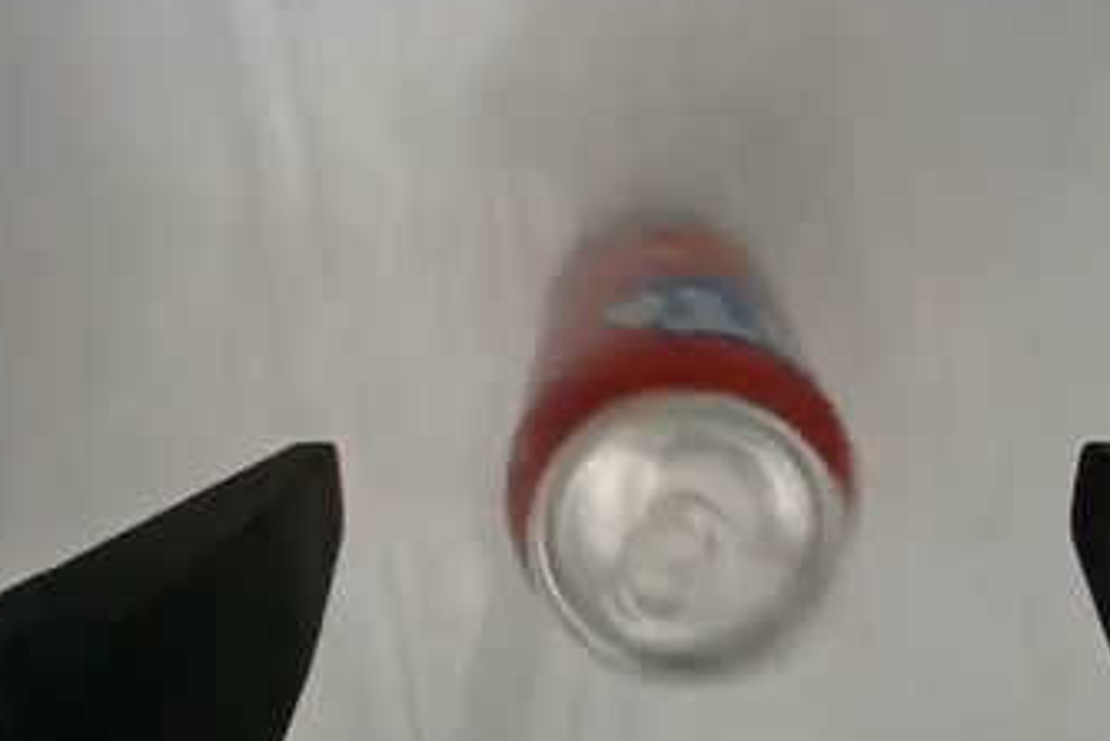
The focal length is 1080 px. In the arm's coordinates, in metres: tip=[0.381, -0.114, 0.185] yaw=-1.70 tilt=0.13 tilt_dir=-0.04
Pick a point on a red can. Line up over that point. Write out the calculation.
Red can: at (679, 470)
Where the gripper would land: (659, 294)
Offset right in the image ≈ 0.003 m
Offset up in the image ≈ -0.024 m
Image right, in the arm's axes = (cos(yaw), sin(yaw)) = (cos(-1.70), sin(-1.70)) = (-0.129, -0.992)
Image up, in the arm's axes = (-sin(yaw), cos(yaw)) = (0.992, -0.129)
Move = offset right * image right + offset up * image up = 0.003 * (-0.129, -0.992) + (-0.024) * (0.992, -0.129) = (-0.024, 0.000) m
New position = tip + move = (0.381, -0.114) + (-0.024, 0.000) = (0.357, -0.114) m
Distance to move = sqrt((-0.024)^2 + 0.000^2) = 0.024 m
Already lined up (within 0.02 m)? 0.024 >= 0.02, so no
